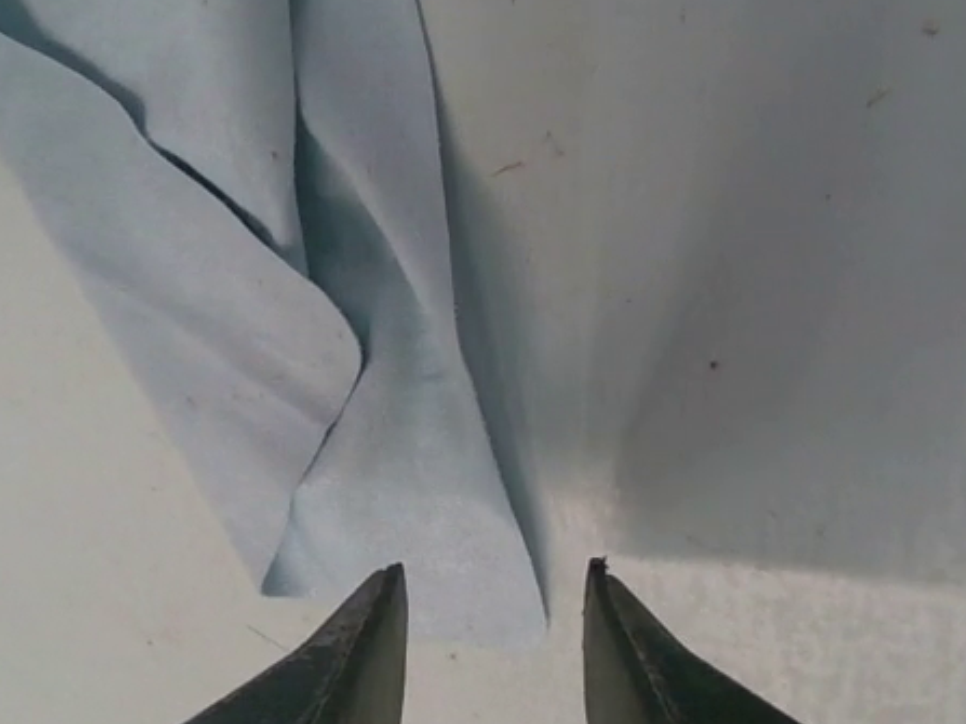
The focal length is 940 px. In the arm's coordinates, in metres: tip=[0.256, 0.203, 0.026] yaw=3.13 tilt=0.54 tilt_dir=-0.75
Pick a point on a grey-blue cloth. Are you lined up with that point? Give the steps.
Grey-blue cloth: pixel (206, 100)
Spot straight below the gripper: (532, 535)
Error right in the image ≈ -0.056 m
Error up in the image ≈ 0.068 m
Image right, in the arm's axes = (cos(yaw), sin(yaw)) = (cos(3.13), sin(3.13)) = (-1.000, 0.012)
Image up, in the arm's axes = (-sin(yaw), cos(yaw)) = (-0.012, -1.000)
Move = error right × image right + error up × image up = -0.056 × (-1.000, 0.012) + 0.068 × (-0.012, -1.000) = (0.055, -0.069) m
Target = tip + move = (0.256, 0.203) + (0.055, -0.069) = (0.311, 0.134) m
Length of the move = √(0.055² + (-0.069)²) = 0.088 m
Lined up (within 0.02 m)? 0.088 ≥ 0.02, so no
